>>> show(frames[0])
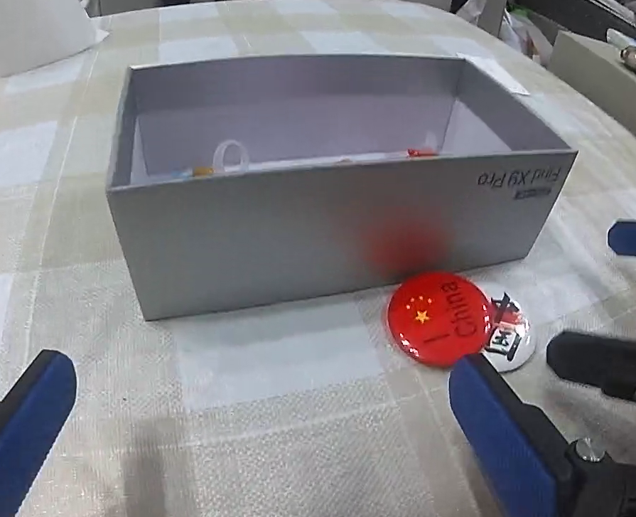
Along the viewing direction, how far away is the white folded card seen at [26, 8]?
It's roughly 0.282 m from the lens.

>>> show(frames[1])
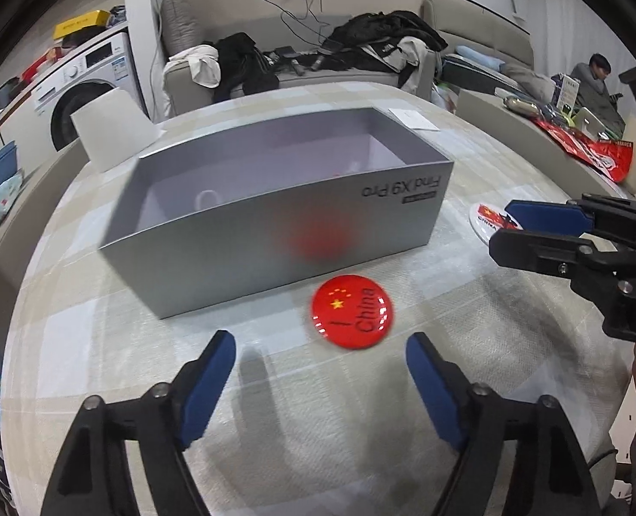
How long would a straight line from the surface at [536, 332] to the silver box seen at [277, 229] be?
They're about 0.166 m apart.

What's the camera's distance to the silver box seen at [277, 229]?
About 0.117 m from the camera.

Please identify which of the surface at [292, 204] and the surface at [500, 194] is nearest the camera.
The surface at [292, 204] is nearer.

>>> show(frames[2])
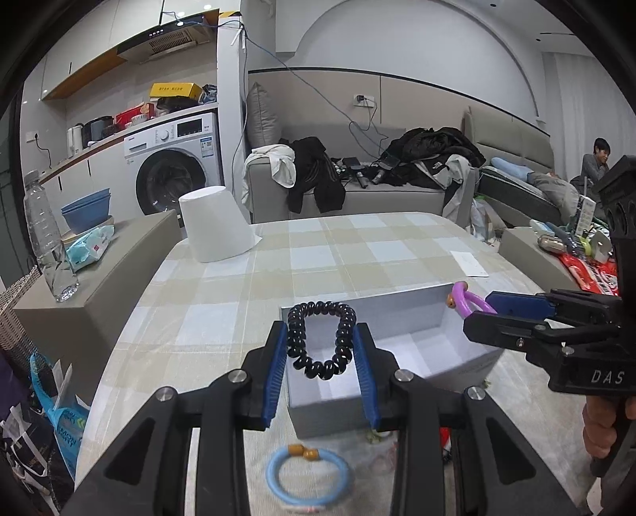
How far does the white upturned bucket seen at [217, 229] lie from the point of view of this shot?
Somewhere near 0.391 m.

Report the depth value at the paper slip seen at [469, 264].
Maybe 0.380 m.

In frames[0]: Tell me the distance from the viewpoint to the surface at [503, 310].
It's 0.171 m away.

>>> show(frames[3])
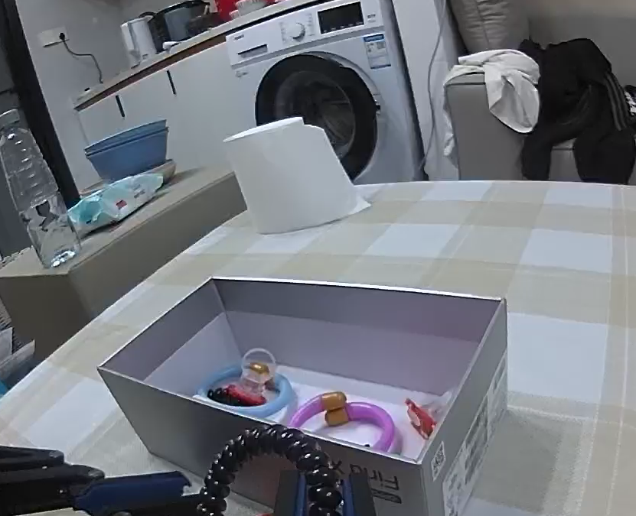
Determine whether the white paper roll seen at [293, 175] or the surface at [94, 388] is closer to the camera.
The surface at [94, 388], by the look of it.

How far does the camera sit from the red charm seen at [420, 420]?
The depth is 0.202 m.

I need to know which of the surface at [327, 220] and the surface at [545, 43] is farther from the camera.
My answer is the surface at [545, 43].

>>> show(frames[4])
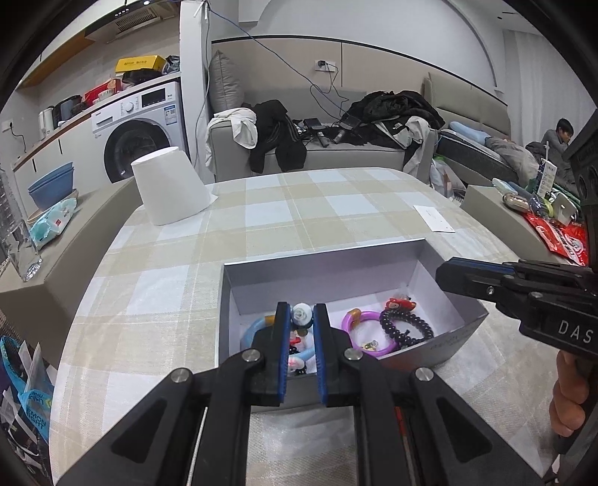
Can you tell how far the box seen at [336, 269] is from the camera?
Approximately 0.192 m.

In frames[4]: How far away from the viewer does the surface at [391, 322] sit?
It's 0.185 m away.

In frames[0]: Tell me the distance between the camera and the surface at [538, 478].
I'd estimate 0.068 m.

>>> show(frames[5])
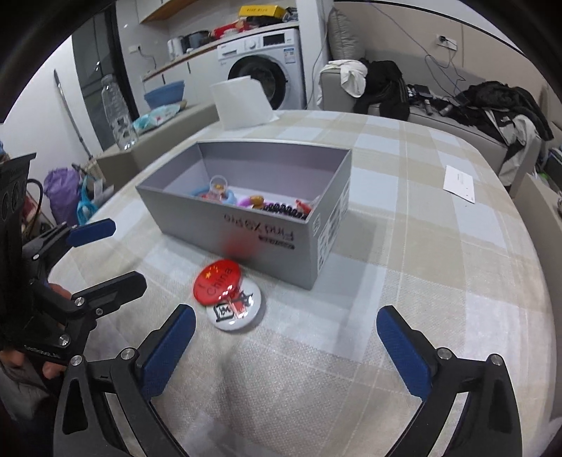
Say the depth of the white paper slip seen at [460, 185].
Maybe 0.220 m.

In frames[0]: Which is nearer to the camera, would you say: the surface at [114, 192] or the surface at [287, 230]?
The surface at [114, 192] is closest.

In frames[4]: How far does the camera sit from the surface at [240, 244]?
0.297 m or so.

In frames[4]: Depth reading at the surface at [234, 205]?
I'd say 0.393 m.

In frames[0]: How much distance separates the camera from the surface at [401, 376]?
About 0.155 m.

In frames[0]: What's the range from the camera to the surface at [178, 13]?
Its depth is about 0.442 m.

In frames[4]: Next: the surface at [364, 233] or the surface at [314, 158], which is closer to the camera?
The surface at [364, 233], by the look of it.

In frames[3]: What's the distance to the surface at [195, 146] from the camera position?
It's about 1.937 m away.

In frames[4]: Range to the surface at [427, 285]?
That's 0.194 m.

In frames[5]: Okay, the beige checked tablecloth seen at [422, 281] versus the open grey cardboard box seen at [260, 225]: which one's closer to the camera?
the open grey cardboard box

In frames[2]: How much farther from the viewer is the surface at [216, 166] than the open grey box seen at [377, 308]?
0.941 m more distance.

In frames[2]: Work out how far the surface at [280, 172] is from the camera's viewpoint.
It's about 1.054 m away.

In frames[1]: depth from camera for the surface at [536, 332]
Roughly 0.118 m from the viewpoint.

